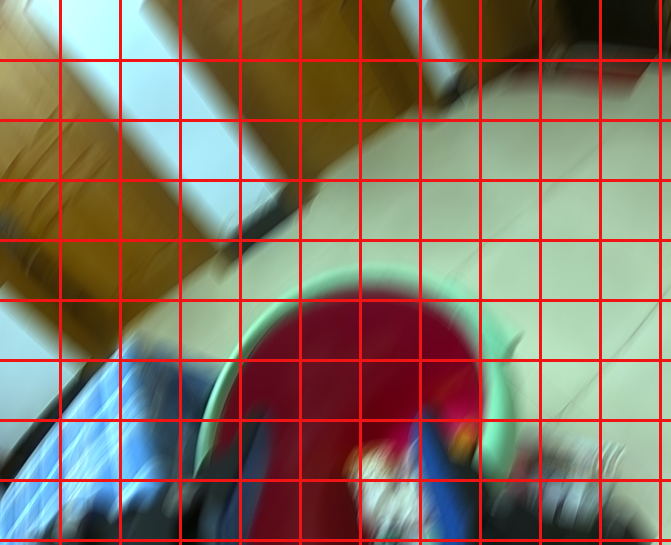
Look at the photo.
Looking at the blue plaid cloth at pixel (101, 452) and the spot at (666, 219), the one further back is the spot at (666, 219).
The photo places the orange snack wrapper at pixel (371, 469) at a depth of 381mm.
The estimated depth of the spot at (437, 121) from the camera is 1903mm.
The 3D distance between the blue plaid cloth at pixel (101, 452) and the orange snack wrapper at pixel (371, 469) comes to 282mm.
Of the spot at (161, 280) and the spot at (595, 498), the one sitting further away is the spot at (161, 280).
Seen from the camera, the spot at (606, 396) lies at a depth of 594mm.
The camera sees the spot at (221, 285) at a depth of 1751mm.
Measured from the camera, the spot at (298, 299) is 326mm away.
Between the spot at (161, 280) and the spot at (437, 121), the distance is 1659mm.
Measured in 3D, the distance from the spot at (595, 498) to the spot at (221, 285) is 1669mm.
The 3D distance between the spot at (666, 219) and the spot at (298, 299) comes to 1032mm.
